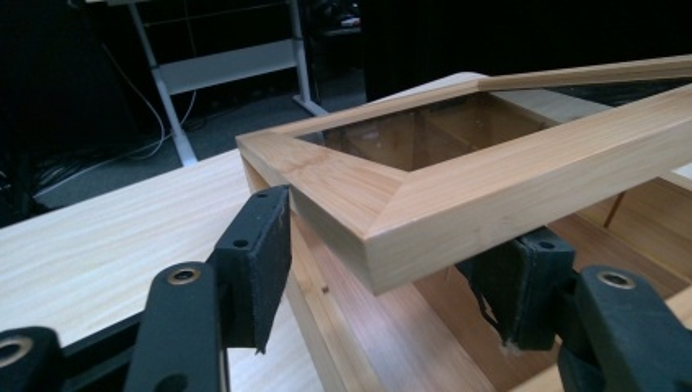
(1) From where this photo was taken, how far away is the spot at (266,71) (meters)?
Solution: 2.125 meters
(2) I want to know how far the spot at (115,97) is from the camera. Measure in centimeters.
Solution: 163.9 centimeters
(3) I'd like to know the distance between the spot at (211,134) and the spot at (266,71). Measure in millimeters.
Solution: 504 millimeters
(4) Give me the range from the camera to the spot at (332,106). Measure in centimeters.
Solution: 230.6 centimeters
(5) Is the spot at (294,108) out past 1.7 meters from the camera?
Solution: yes
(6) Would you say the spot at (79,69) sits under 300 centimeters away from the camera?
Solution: yes
